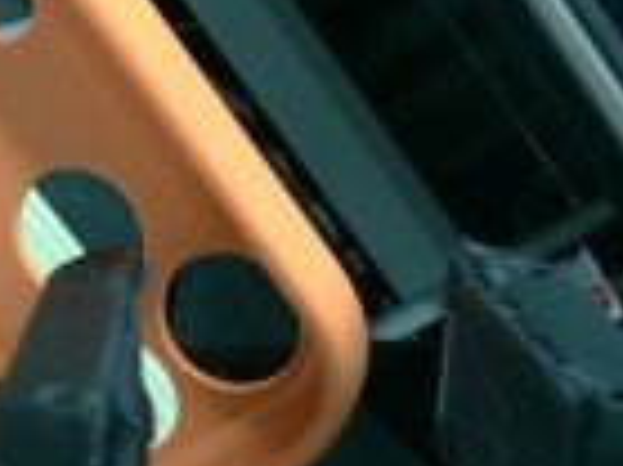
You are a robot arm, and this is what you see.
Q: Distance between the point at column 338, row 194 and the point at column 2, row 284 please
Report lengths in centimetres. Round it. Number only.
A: 153
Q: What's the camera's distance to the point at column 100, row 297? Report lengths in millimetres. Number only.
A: 86
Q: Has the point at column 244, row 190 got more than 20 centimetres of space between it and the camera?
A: nope
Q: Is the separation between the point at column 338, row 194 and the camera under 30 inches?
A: nope
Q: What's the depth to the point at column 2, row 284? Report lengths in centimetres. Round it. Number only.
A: 11
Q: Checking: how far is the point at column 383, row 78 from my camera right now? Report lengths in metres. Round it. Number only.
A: 1.79
